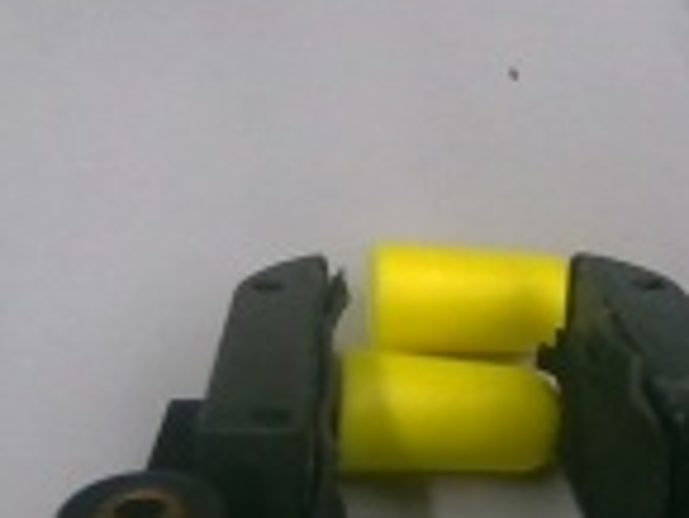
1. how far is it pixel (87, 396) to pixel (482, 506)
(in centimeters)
4.4
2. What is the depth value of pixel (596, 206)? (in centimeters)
12.9
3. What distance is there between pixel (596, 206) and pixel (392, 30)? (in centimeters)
3.8
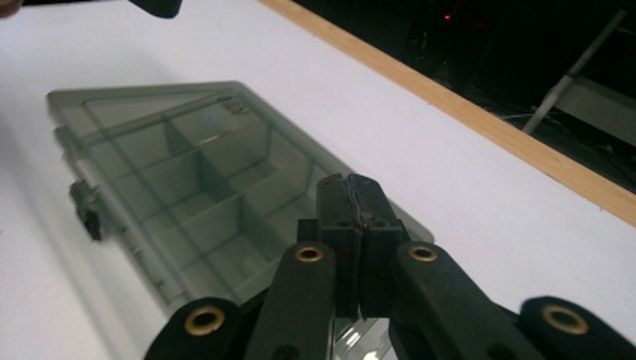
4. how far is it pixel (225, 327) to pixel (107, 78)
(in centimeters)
35.6
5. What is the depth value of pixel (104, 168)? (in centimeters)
19.0
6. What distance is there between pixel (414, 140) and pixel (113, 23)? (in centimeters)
39.0
